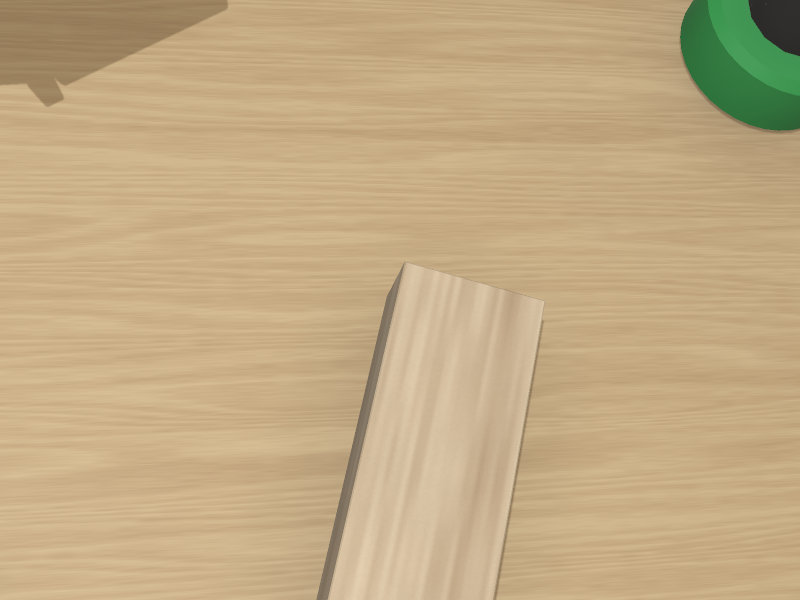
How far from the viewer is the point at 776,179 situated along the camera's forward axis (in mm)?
504

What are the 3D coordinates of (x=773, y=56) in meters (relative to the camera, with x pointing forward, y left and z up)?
(0.482, -0.149, 0.097)

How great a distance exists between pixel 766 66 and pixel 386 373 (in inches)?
8.10

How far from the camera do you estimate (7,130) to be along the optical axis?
17.38 inches

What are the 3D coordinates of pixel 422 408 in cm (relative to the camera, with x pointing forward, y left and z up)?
(39.8, -0.7, -3.6)

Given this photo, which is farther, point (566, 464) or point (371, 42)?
point (371, 42)

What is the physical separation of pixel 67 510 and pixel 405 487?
111mm

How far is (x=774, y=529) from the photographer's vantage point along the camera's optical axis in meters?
0.445

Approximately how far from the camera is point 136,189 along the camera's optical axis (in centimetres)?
44.3

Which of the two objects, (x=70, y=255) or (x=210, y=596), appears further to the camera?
(x=70, y=255)

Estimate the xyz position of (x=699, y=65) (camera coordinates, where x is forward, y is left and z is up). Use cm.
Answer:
(50.2, -12.4, 9.7)

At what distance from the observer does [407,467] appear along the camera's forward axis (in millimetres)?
390

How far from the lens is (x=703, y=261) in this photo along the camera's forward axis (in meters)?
0.481

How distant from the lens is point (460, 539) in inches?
15.14

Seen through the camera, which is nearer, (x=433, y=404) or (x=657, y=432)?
(x=433, y=404)

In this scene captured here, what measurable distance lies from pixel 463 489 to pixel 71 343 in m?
0.144

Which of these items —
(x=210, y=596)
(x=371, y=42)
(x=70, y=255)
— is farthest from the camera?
(x=371, y=42)

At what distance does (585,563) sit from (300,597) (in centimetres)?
10.1

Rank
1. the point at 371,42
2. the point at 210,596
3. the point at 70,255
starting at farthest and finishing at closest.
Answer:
the point at 371,42 → the point at 70,255 → the point at 210,596

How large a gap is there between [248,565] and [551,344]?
139mm

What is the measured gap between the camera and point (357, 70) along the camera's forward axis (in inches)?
18.96

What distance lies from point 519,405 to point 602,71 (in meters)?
0.171

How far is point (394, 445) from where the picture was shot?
39.2 centimetres
